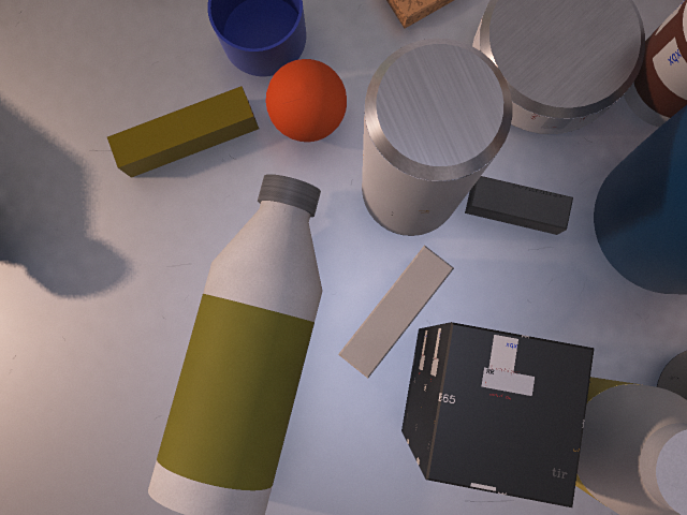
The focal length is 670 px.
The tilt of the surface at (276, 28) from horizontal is 0 deg.
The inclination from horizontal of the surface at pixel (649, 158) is 88 deg.
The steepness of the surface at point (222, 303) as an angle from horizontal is 28 deg.
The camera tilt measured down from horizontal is 83 deg.
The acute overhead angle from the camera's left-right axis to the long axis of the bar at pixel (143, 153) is 21 deg.
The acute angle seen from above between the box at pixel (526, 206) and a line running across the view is 14 deg.
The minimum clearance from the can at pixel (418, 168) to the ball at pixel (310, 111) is 1 inch.
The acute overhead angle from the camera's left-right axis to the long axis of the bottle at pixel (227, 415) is 76 deg.
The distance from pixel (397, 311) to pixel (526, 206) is 4 inches.
